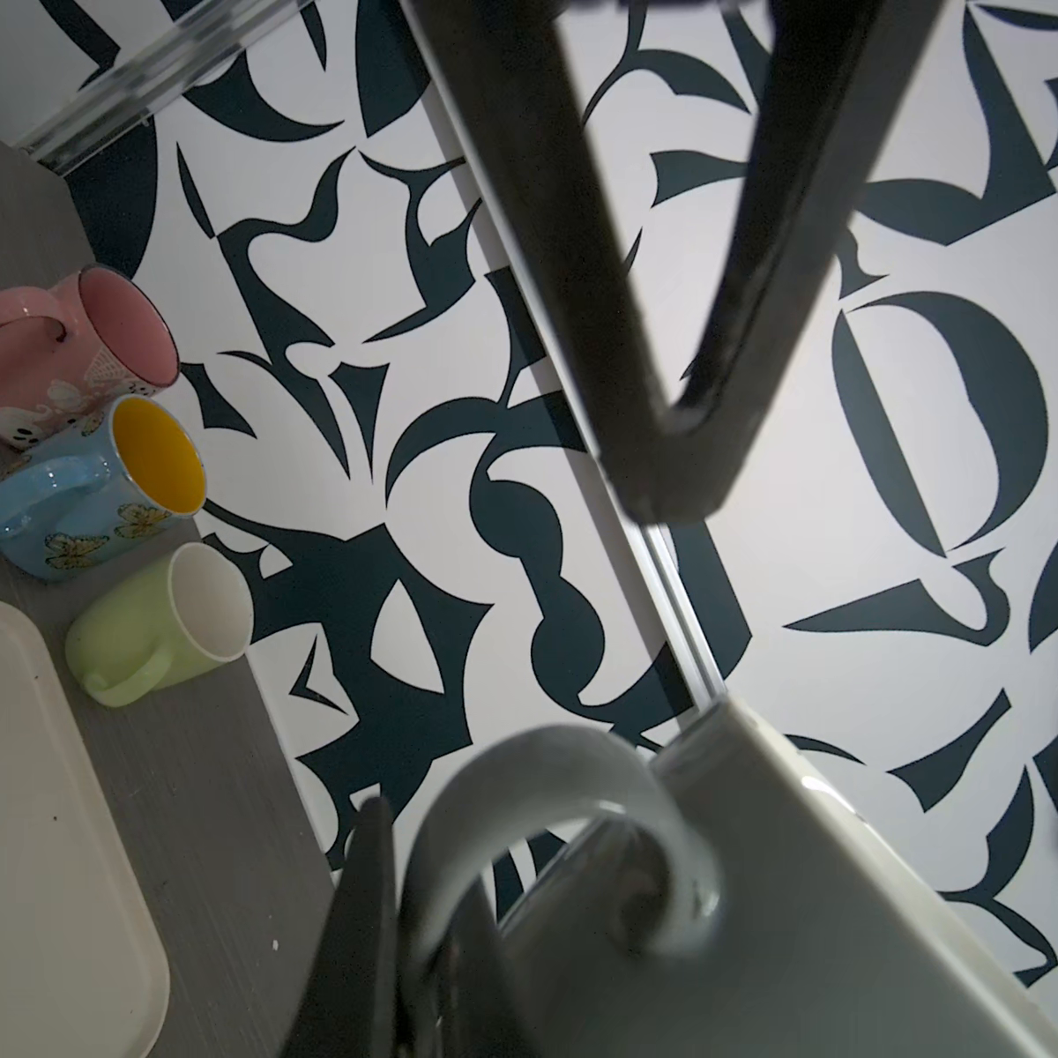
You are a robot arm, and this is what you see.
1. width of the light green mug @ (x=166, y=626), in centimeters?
Approximately 7.4 centimeters.
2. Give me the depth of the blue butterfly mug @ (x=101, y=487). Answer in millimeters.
Approximately 365 millimeters.
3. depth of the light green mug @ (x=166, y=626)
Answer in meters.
About 0.377 meters.
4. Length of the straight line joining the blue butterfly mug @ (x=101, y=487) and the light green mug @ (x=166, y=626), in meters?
Roughly 0.089 meters in a straight line.
